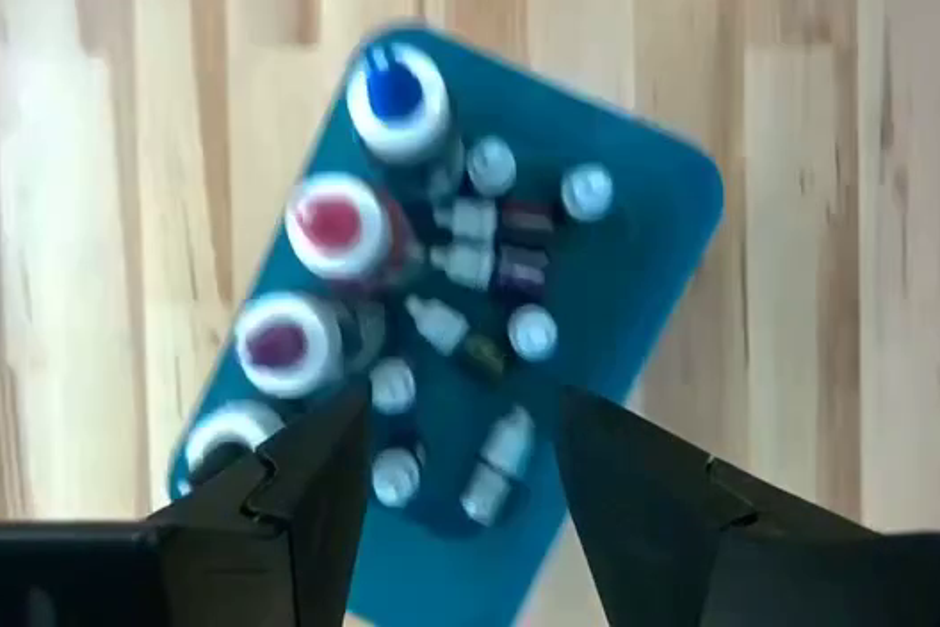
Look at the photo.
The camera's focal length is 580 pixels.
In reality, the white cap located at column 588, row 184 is 1.8 centimetres wide.
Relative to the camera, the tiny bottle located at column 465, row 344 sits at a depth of 23.7 centimetres.
